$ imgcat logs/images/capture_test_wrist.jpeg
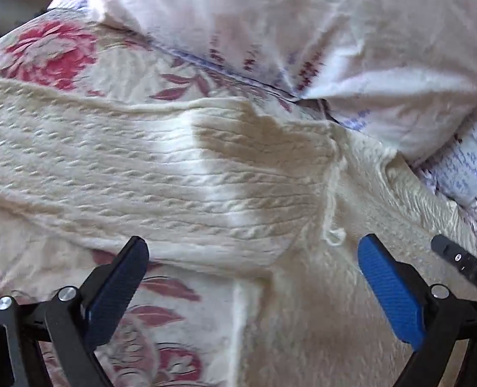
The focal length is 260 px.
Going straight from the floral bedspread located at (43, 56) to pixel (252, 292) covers 285mm.
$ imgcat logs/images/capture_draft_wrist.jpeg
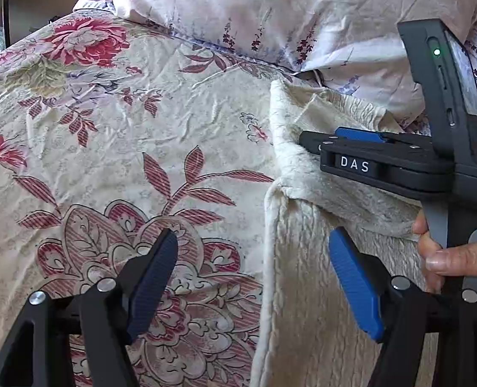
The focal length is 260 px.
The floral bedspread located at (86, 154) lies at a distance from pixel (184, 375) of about 162mm.
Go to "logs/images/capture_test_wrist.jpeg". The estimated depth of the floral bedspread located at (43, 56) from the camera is 182mm.
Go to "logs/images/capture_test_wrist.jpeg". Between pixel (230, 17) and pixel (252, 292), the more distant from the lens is pixel (230, 17).
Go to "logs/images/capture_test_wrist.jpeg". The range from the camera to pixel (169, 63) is 244mm.
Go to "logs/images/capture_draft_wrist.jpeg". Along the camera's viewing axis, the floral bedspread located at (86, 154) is 171mm out.
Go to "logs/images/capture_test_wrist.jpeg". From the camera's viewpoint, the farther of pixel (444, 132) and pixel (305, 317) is pixel (444, 132).
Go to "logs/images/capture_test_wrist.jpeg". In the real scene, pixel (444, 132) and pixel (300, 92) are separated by 200mm, point to point.
